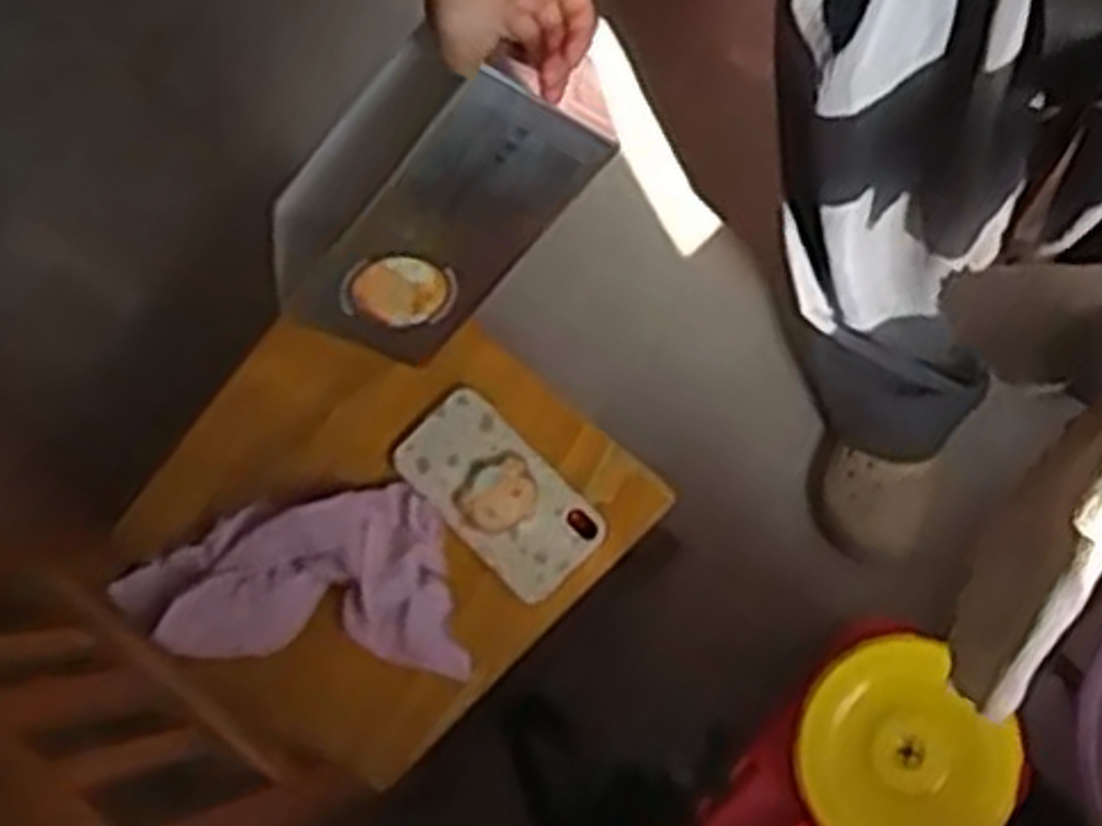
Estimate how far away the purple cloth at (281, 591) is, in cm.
95.8
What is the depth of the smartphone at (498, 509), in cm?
97.9
